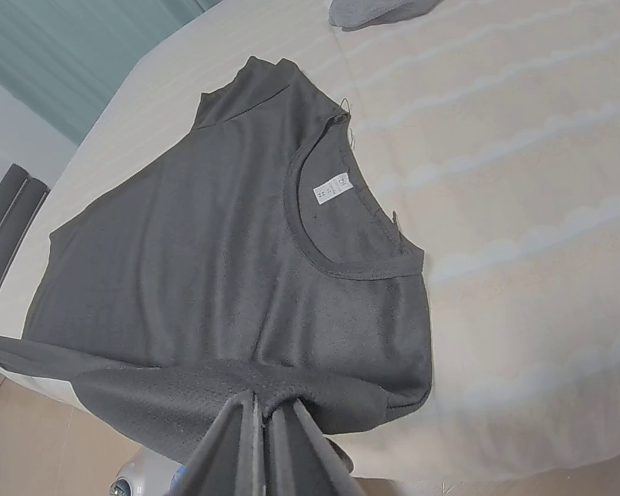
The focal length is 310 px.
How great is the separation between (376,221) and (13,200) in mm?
2543

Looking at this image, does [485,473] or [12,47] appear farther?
[12,47]

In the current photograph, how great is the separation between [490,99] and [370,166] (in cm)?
12.2

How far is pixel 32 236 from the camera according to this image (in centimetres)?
65.8

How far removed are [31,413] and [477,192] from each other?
180.8 centimetres

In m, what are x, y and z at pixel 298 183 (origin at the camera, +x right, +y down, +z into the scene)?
(-0.009, -0.059, 0.278)

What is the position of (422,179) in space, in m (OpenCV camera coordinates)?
(0.087, -0.051, 0.229)

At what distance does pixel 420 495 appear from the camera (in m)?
0.449

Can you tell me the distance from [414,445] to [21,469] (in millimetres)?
1755

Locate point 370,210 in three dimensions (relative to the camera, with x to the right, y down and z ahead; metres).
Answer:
(0.046, -0.027, 0.231)

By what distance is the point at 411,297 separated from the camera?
19.0 centimetres

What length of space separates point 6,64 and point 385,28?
262.3cm

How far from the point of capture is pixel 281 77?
1.240ft

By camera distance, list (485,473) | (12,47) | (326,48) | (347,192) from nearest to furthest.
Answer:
(485,473), (347,192), (326,48), (12,47)

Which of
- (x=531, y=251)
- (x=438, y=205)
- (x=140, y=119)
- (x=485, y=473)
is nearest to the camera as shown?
(x=485, y=473)

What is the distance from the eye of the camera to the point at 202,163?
37.5 centimetres

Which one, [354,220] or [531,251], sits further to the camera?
[354,220]

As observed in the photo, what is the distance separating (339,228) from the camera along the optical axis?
0.232m

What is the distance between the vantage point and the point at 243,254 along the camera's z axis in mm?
264

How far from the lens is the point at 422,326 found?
7.05 inches

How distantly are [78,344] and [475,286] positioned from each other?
0.402 metres

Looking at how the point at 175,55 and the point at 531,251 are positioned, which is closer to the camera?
the point at 531,251

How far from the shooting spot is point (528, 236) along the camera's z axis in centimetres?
17.7
